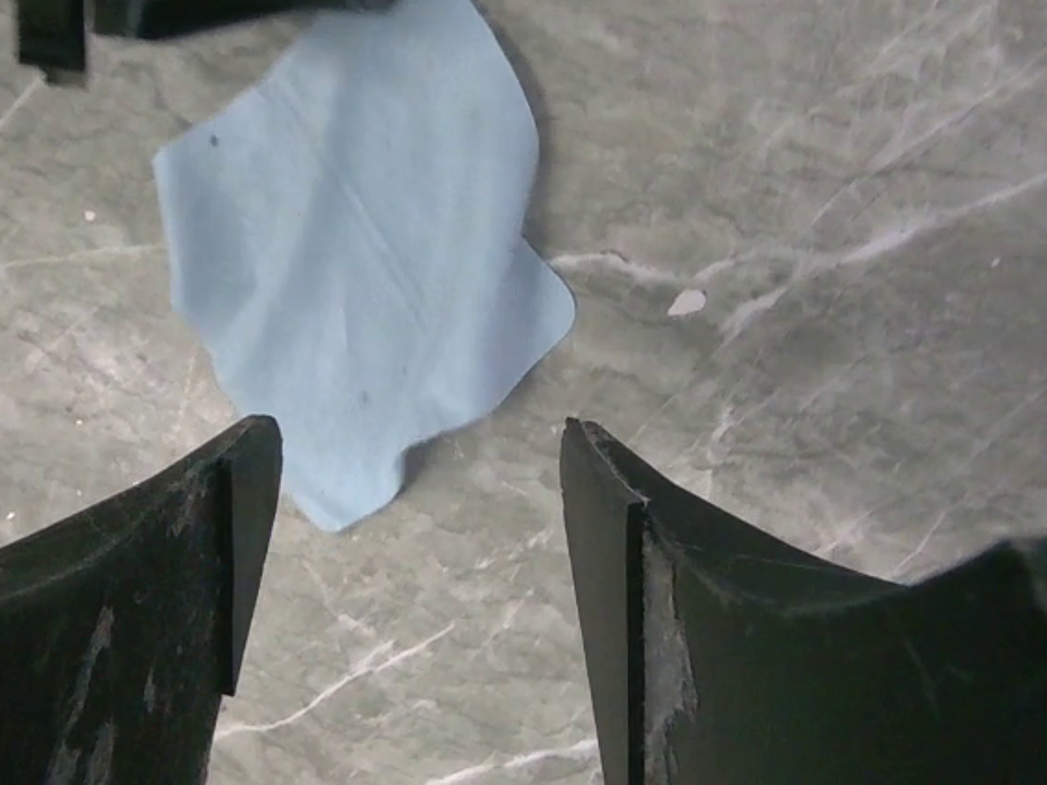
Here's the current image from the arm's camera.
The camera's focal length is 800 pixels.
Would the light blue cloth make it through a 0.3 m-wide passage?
yes

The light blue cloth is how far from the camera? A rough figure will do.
approximately 0.26 m

